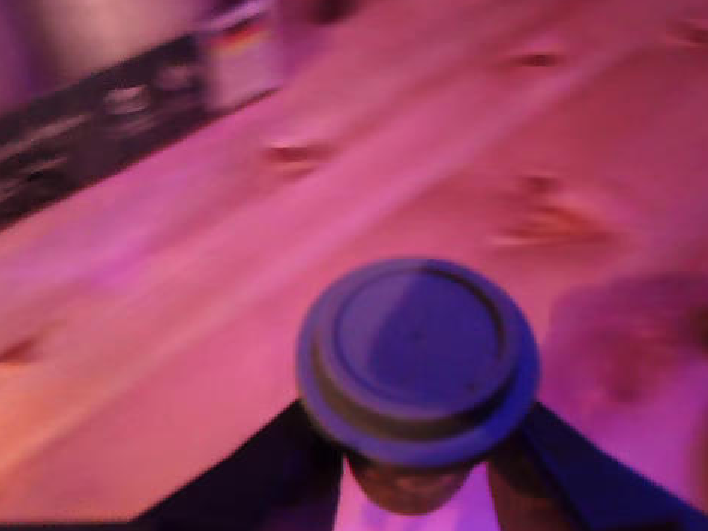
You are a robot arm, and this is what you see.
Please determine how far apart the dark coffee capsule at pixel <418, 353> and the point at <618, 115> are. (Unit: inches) ~12.4 in
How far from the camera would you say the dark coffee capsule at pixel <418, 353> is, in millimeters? ~92 mm
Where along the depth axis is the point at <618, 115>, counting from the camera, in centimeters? ~36.1 cm
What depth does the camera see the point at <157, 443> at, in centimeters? ~24.8 cm
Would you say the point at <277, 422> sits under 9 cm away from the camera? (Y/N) N
